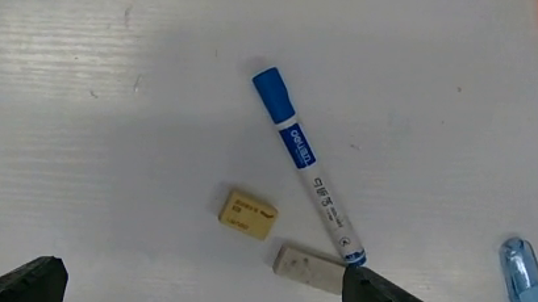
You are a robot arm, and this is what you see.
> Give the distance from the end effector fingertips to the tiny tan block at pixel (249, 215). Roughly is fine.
Roughly 182mm.
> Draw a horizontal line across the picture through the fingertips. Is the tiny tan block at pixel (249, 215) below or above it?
Above.
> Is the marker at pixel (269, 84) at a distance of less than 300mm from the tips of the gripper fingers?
Yes
